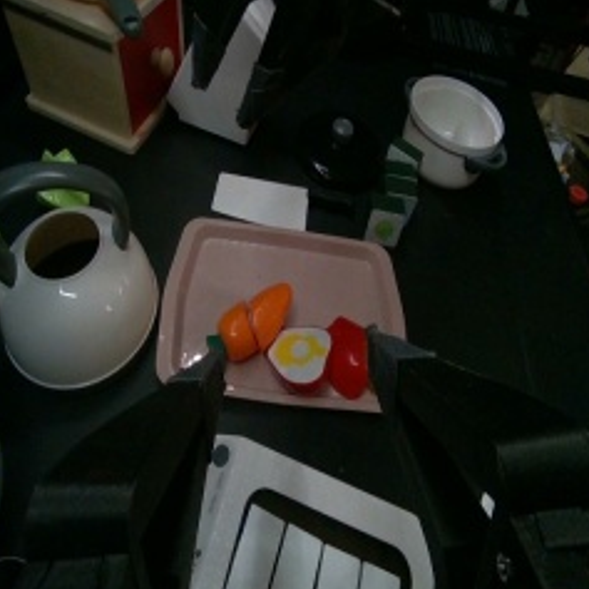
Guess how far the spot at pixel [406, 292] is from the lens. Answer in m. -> About 0.395 m.
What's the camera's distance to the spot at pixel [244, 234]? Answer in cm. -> About 39.4 cm.
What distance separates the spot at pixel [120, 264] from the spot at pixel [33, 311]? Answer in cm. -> About 6.2 cm.
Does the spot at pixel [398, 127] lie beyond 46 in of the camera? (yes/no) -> No.
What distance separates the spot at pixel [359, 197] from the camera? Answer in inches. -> About 17.8 in.
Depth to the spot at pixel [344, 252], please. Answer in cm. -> About 40.3 cm.
